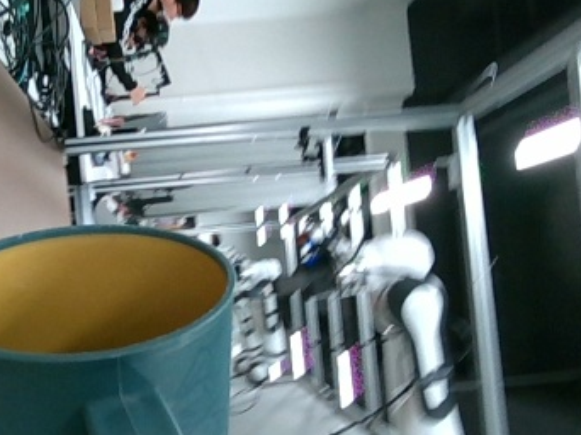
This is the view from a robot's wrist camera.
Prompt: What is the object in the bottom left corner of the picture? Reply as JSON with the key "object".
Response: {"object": "mug"}

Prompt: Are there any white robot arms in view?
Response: Yes, there are.

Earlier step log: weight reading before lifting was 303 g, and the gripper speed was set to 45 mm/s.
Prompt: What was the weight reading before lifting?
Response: 303 g

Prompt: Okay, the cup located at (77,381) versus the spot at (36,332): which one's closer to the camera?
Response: The cup located at (77,381).

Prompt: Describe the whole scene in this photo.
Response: The view is turned on its side and shows a workspace with metal frames, white robot arms and bright lights. A teal mug with a yellow inside is close to the camera at the lower left. At the top left, a person is near a table with boxes and tangled cables.

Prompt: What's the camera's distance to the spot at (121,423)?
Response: 5 inches.

